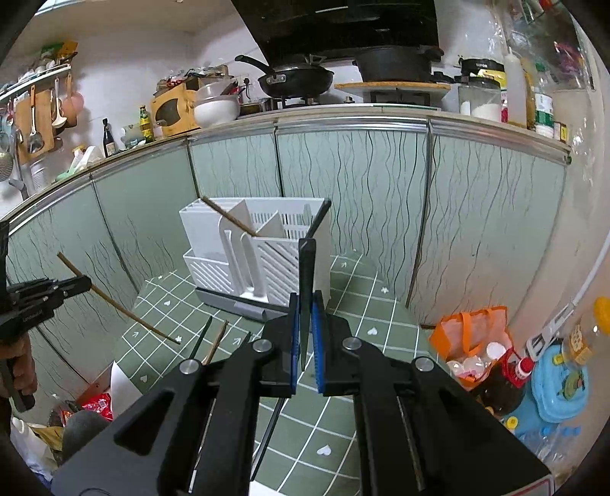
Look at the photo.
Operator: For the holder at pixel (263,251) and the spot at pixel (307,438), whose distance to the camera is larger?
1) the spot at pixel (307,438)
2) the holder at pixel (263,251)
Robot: 2
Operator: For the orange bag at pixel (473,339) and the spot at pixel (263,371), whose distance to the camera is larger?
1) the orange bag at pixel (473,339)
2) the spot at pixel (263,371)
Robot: 1
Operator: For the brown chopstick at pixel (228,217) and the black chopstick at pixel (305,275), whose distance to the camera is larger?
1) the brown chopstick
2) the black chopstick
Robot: 1
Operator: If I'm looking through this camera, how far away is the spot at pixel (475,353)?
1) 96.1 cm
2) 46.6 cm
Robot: 2
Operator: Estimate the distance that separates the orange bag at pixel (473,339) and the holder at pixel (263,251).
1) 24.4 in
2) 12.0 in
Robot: 1
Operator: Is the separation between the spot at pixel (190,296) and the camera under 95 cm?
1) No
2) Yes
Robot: 2
